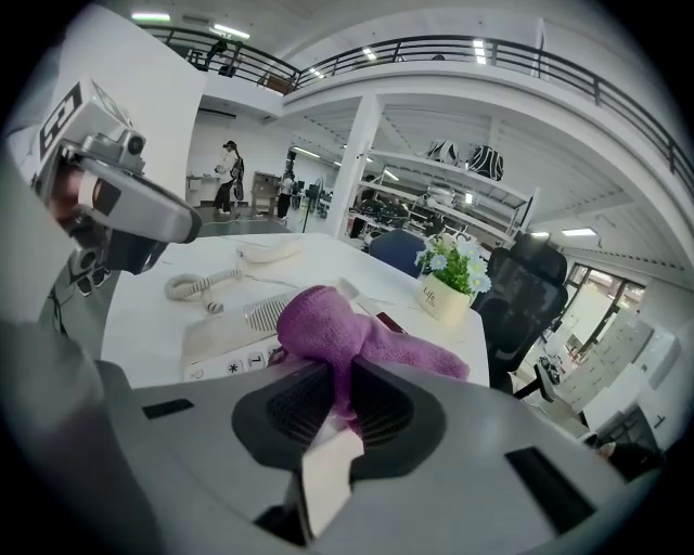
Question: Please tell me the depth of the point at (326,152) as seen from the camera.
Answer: 416.8 cm

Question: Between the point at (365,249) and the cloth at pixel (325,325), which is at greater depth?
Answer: The point at (365,249)

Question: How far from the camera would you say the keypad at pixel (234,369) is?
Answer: 11.1 cm

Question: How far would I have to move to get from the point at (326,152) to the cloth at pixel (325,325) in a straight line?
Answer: 550.5 cm

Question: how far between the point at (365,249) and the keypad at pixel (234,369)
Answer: 205.9 cm

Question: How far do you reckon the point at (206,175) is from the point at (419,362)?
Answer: 504.7 cm

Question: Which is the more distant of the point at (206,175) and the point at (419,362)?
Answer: The point at (206,175)

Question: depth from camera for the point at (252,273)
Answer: 30.2 cm

